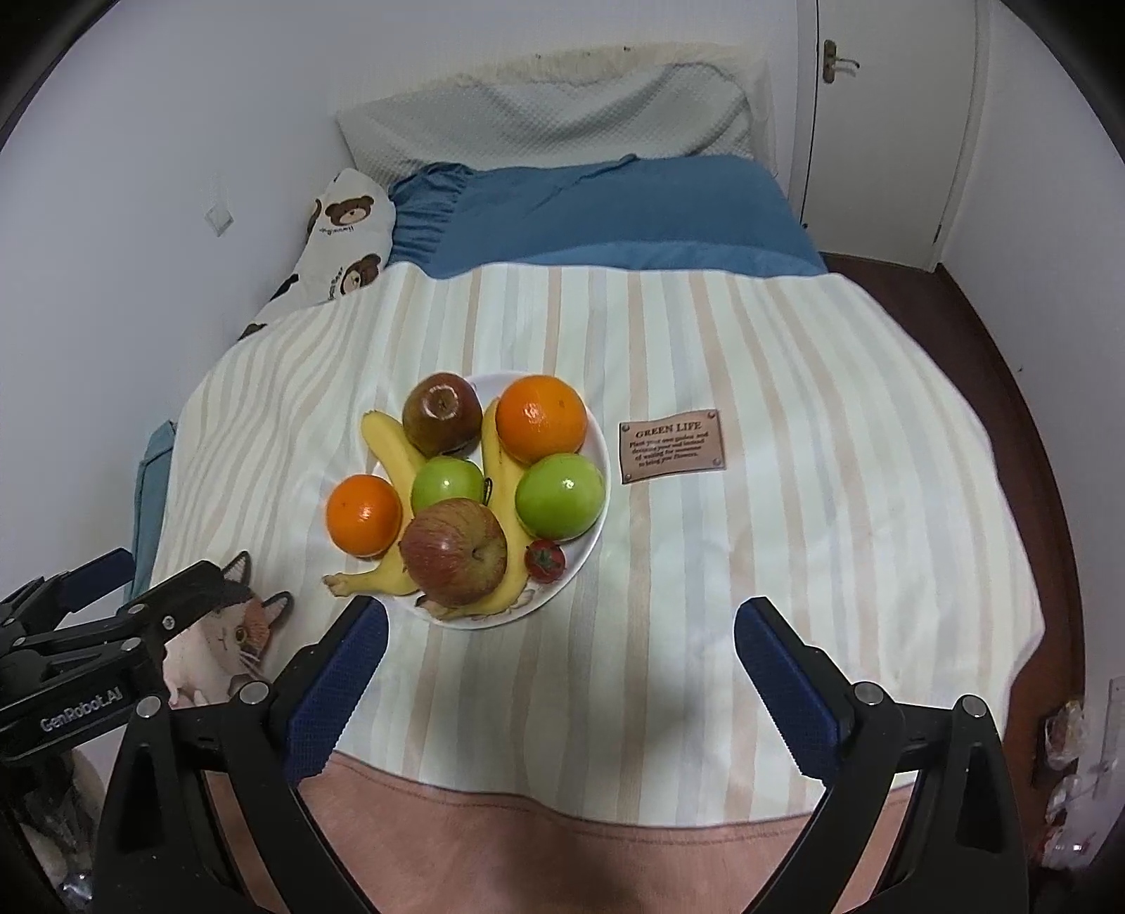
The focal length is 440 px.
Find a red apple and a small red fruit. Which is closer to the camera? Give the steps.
Red apple: pixel (455, 547), depth ≈ 23.0 cm
Small red fruit: pixel (545, 560), depth ≈ 27.1 cm
Compare the depths: 23.0 < 27.1
Closer: red apple
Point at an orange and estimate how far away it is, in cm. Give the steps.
Pixel: (541, 414)
Edges: (497, 429), (583, 404)
Span in the image = √((583 − 497)² + (429 − 404)²) = 90 px
Real span ≈ 6.2 cm
Depth = focal length × real span ÷ span in the image = 440 × 6.2 ÷ 90 = 30.3 cm
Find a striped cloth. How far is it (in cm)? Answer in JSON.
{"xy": [857, 503], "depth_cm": 23.3}
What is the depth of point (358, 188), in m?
1.07
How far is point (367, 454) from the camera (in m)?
0.35
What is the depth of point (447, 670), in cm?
27.7
